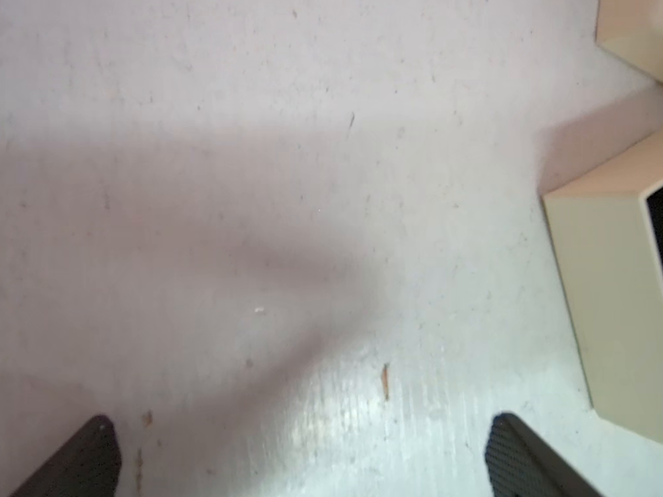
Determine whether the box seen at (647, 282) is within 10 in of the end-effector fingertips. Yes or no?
Yes
